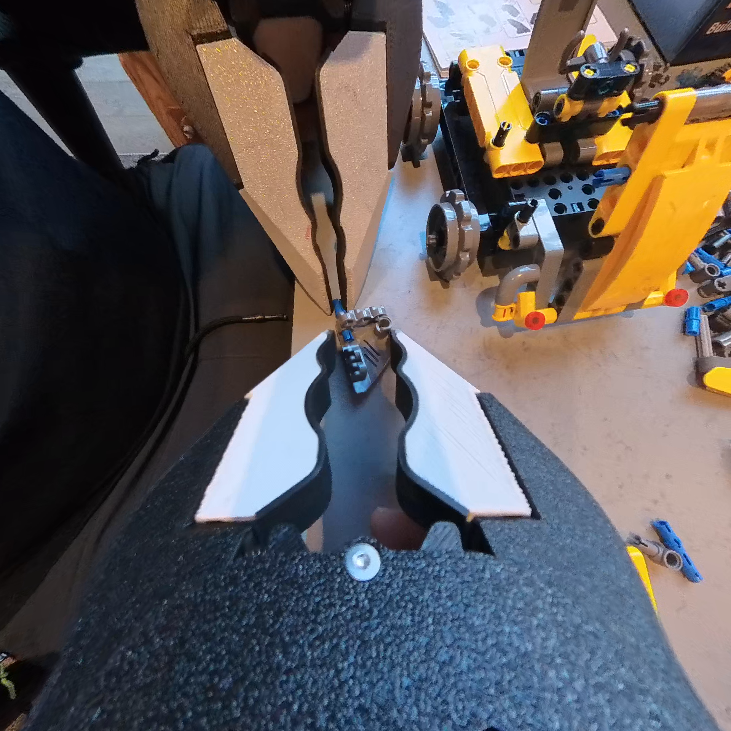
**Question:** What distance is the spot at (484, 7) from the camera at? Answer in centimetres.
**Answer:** Around 21.5 centimetres.

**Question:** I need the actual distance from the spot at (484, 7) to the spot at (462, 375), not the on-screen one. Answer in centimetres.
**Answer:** approx 26.5 centimetres

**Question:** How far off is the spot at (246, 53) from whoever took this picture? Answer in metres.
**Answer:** I'd say 0.102 metres.

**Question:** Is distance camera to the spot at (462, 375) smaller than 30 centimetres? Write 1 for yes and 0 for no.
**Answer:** 1

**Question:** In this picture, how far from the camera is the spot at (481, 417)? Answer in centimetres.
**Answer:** About 8.7 centimetres.

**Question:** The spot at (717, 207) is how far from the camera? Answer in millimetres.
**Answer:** The depth is 100 millimetres.

